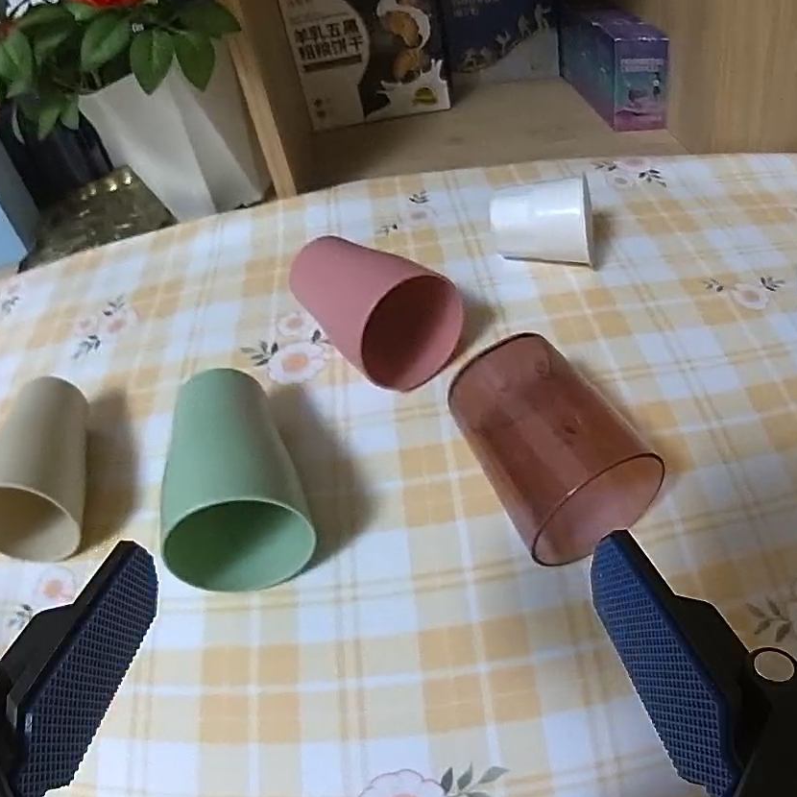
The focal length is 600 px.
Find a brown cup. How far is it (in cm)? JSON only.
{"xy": [572, 475], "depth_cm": 21.9}
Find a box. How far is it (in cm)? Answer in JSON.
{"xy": [359, 8], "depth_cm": 56.4}
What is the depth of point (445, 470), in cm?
31.2
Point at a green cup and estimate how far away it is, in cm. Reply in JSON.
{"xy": [236, 527], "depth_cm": 30.2}
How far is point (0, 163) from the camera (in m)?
0.588
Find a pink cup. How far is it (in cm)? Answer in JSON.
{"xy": [338, 280], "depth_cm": 33.8}
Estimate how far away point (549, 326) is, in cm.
36.6
